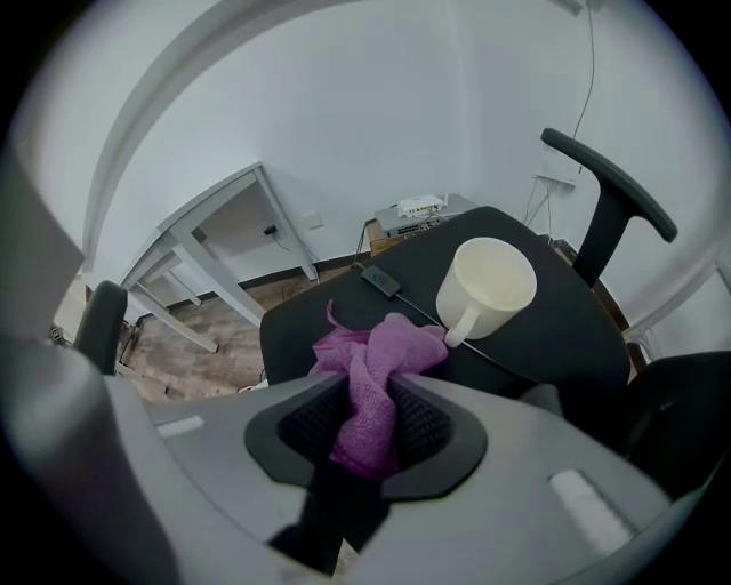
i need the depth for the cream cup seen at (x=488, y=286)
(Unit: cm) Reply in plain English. Along the camera's viewing axis, the cream cup seen at (x=488, y=286) is 18.5cm out.
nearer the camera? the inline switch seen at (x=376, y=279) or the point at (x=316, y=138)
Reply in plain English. For the inline switch seen at (x=376, y=279) versus the point at (x=316, y=138), closer to the camera is the inline switch seen at (x=376, y=279).
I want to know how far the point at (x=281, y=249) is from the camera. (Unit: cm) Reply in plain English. Looking through the camera, the point at (x=281, y=249) is about 98.6cm away.
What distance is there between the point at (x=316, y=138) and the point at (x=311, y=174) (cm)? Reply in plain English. Between the point at (x=316, y=138) and the point at (x=311, y=174), the distance is 16.2cm.
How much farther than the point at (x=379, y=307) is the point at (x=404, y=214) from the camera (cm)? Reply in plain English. The depth of the point at (x=404, y=214) minus the depth of the point at (x=379, y=307) comes out to 43.0cm.
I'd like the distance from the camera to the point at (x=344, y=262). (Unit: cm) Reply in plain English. The estimated depth of the point at (x=344, y=262) from the camera is 109.5cm.
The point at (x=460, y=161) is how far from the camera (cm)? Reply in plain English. The scene depth at the point at (x=460, y=161) is 64.3cm.
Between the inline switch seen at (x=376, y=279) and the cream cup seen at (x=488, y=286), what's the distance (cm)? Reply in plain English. The distance separating the inline switch seen at (x=376, y=279) and the cream cup seen at (x=488, y=286) is roughly 14.5cm.
